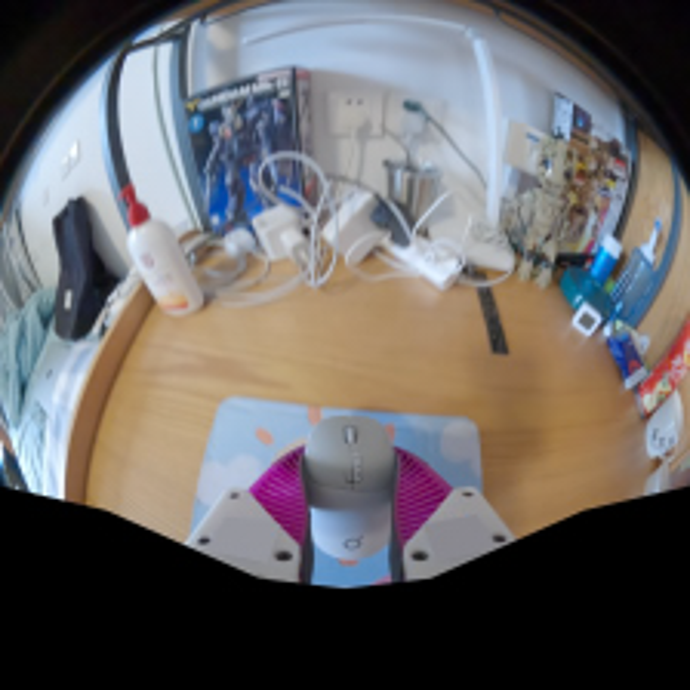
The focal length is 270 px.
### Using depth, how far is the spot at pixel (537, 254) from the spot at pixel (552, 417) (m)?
0.258 metres.

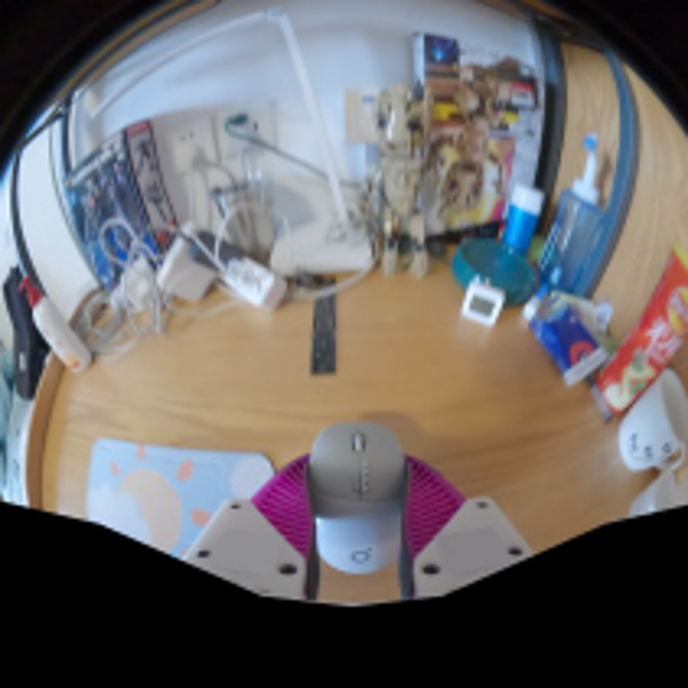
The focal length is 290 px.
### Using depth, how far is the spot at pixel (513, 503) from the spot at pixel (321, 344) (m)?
0.252 metres.

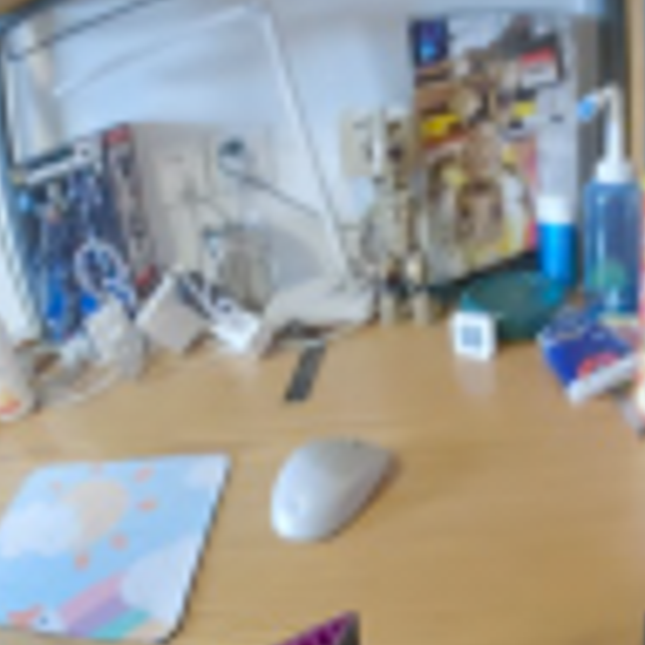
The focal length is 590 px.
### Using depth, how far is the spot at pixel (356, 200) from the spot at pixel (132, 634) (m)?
0.597 metres.

